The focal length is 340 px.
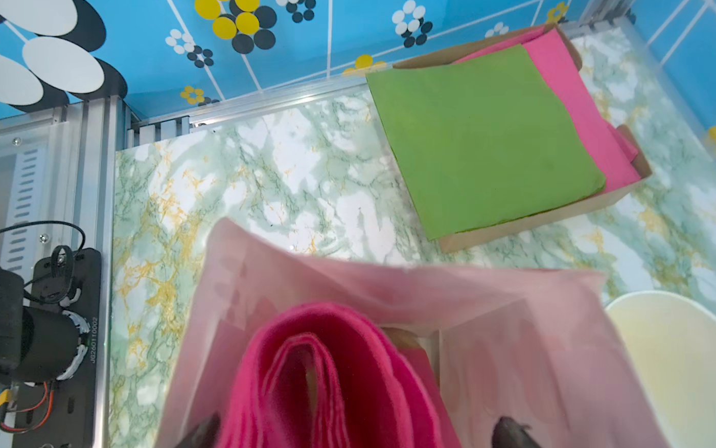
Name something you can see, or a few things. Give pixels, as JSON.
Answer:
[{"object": "pink napkin", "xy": [316, 395]}]

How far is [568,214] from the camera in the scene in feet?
1.242

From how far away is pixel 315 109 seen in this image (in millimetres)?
454

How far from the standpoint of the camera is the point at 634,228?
38.9 cm

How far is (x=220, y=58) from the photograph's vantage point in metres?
0.467

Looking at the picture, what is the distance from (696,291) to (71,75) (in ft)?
2.463

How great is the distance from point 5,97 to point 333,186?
16.97 inches

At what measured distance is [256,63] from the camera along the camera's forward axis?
0.490 m

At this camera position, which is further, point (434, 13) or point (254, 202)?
point (434, 13)

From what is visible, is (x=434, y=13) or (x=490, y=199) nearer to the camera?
(x=490, y=199)

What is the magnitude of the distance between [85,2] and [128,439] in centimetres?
42.3

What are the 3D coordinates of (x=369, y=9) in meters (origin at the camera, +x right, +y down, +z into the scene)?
(0.015, -0.265, 0.473)

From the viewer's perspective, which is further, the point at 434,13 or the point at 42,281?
the point at 434,13

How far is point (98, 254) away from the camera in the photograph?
1.221 ft

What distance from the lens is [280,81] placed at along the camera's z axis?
52.3 cm

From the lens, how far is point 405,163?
35.2cm

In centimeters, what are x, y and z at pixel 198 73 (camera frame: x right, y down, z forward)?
(-22.0, -19.3, 47.5)

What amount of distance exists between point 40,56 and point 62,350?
1.060 feet
